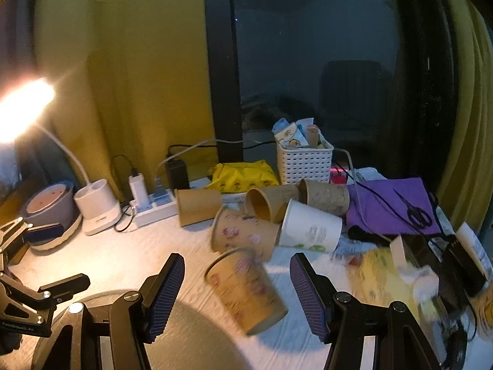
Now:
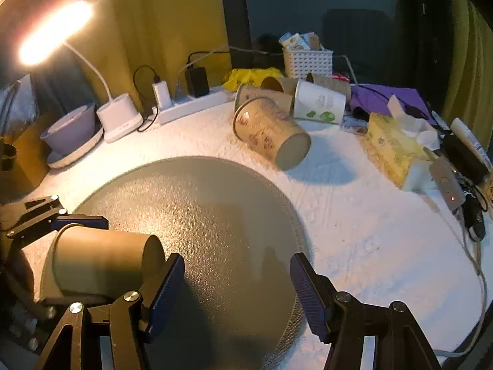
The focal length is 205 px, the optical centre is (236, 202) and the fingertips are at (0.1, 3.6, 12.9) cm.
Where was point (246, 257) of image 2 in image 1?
out of view
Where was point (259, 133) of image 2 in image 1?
[230, 305]
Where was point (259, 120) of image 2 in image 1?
[231, 289]
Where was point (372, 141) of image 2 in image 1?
[363, 285]
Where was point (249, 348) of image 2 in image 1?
out of view
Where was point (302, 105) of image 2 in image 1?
[289, 237]
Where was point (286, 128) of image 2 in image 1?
[260, 308]
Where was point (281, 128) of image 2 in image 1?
[254, 308]
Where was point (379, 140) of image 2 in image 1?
[371, 293]
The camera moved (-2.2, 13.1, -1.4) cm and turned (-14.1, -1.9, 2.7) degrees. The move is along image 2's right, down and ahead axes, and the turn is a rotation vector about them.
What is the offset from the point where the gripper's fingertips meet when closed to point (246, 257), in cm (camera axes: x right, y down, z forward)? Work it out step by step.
Same point in image 1: out of view, so can't triangulate
Estimated depth ≈ 16.5 cm
Right of the camera = (x - centre x) × depth / focal length = (246 - 236) × 16.5 / 205 = 0.8 cm
Down from the camera = (y - centre y) × depth / focal length = (257 - 202) × 16.5 / 205 = 4.4 cm
Offset = (right, down, depth) - fingertips = (0.8, 4.4, 16.5) - (0.1, 3.6, 12.9) = (0.7, 0.8, 3.6) cm
Would closing now pinch that exact spot? no
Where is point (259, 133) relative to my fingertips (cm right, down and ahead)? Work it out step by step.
Same point in image 1: (230, 305)
Lens distortion: too large to triangulate
Estimated depth ≈ 22.0 cm
Right of the camera ≈ 2.5 cm
Down from the camera ≈ -7.7 cm
Offset = (right, down, depth) - fingertips = (2.5, -7.7, 22.0) - (0.1, 3.6, 12.9) = (2.4, -11.3, 9.1) cm
Would closing now pinch that exact spot? no
